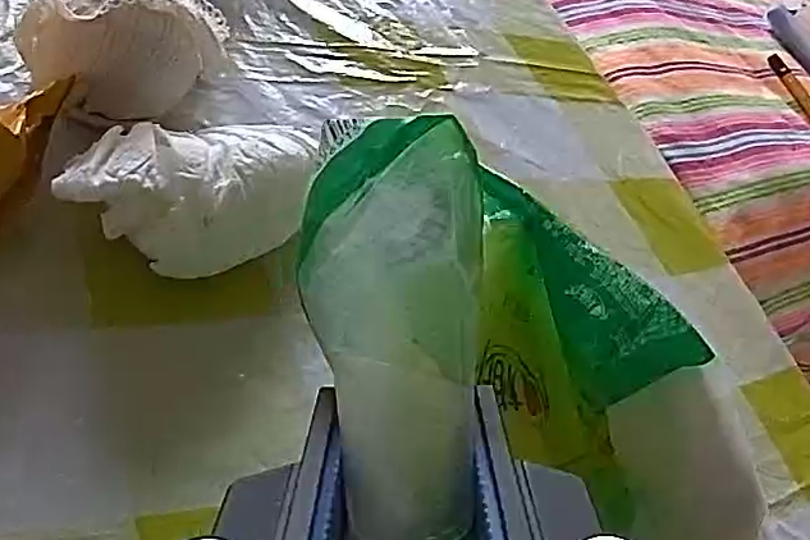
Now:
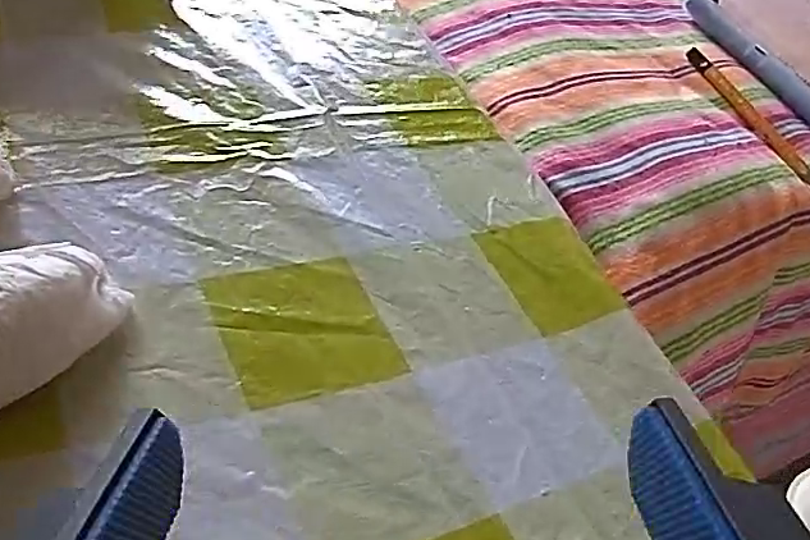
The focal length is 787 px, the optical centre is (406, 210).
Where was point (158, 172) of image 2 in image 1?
[339, 82]
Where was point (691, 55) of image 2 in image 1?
[772, 60]
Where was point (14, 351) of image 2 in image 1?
[256, 215]
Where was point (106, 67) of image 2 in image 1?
out of view
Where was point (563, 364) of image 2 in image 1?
[686, 300]
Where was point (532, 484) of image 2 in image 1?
hidden
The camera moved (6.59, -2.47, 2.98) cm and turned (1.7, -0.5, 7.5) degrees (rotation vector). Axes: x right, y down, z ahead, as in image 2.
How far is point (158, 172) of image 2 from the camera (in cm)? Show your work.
Match in image 1: (339, 82)
Lens distortion: too large to triangulate
Depth ≈ 29.9 cm
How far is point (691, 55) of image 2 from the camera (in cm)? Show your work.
Match in image 1: (772, 60)
Lens distortion: too large to triangulate
Depth ≈ 50.0 cm
